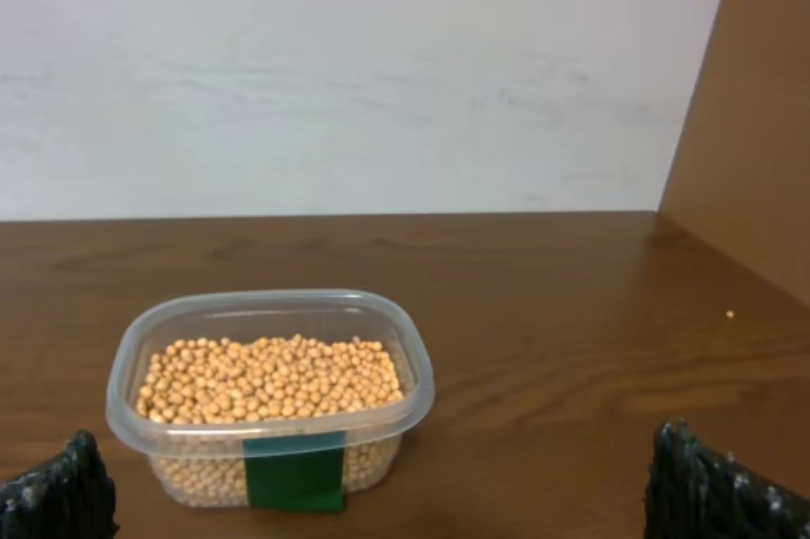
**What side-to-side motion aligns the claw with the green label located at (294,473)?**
36 mm to the left

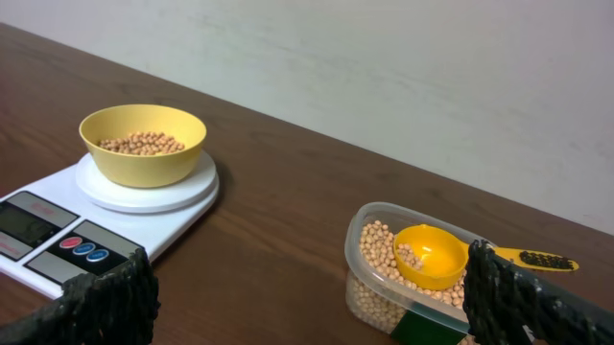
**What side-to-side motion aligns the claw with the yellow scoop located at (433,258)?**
128 mm to the right

